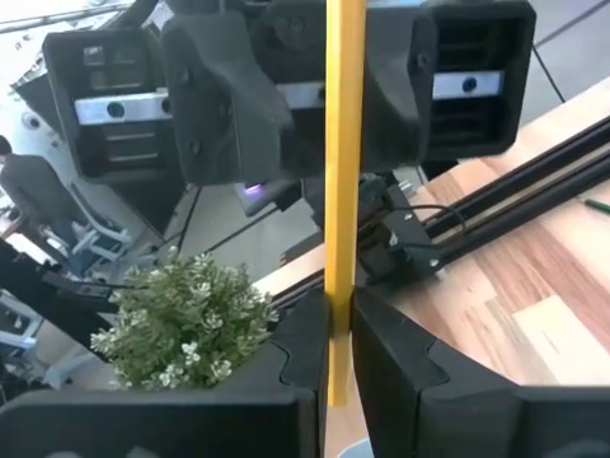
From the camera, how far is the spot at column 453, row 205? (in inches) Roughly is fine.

Approximately 21 inches.

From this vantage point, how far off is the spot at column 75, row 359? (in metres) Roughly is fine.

Maybe 2.55 metres.

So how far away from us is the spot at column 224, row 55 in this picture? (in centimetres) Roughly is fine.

It's 13 centimetres away.

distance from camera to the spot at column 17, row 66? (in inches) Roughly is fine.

Roughly 142 inches.

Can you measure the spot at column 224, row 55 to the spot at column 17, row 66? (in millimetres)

Estimated: 4541 millimetres.

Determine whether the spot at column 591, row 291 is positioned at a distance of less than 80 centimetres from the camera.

Yes.

